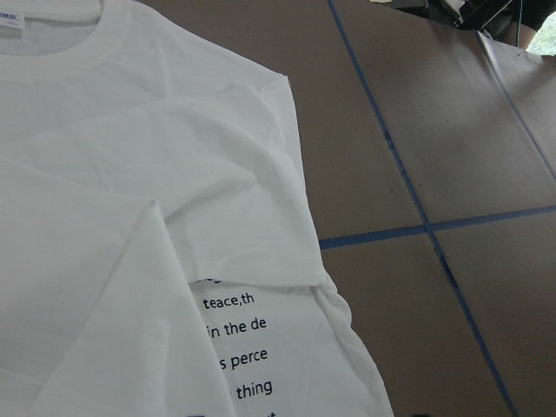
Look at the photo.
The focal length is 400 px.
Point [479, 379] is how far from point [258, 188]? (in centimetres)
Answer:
29.9 centimetres
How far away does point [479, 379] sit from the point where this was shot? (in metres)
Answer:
0.413 metres
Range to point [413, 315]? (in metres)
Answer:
0.408 metres
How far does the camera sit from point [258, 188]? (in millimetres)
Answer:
383 millimetres
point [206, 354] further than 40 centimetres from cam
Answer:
nope
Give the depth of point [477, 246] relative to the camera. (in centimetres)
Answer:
51.3 centimetres
